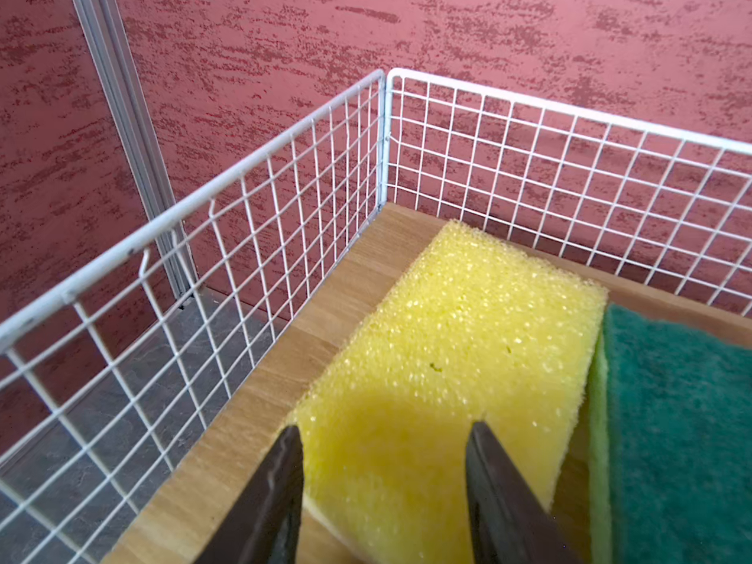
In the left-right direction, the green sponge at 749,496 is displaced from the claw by 4 inches to the right.
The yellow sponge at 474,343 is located 2 inches from the end effector's fingertips.
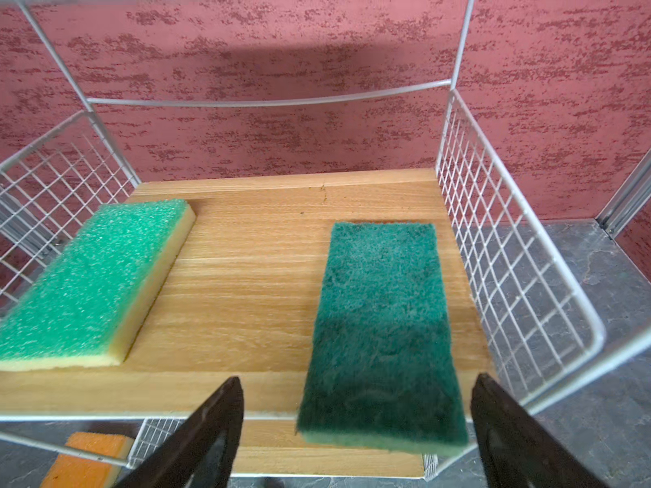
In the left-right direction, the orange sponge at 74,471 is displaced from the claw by 12 inches to the left.
